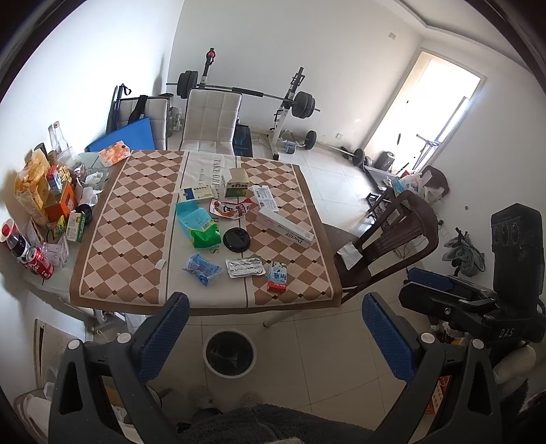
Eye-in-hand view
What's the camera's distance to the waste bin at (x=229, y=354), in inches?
38.8 inches
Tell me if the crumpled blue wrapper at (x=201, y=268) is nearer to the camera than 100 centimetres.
yes
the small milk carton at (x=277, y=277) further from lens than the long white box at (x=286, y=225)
no
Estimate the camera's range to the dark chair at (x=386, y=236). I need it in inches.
45.6 inches
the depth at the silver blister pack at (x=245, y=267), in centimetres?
61.9 centimetres
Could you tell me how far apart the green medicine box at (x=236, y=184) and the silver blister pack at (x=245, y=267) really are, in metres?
0.307 metres
